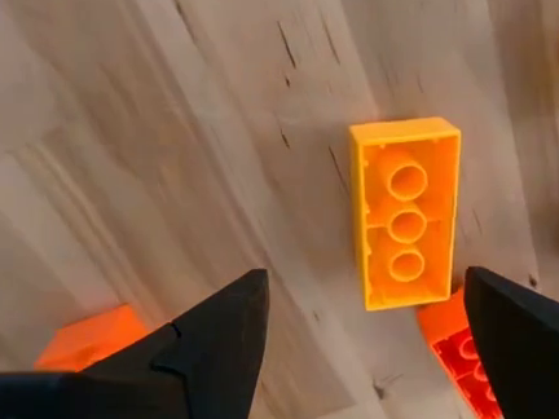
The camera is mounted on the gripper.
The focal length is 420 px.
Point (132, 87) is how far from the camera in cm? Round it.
Depth: 14 centimeters.
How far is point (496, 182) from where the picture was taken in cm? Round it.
It's about 16 centimeters away.
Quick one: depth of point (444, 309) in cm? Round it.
Maybe 17 centimeters.
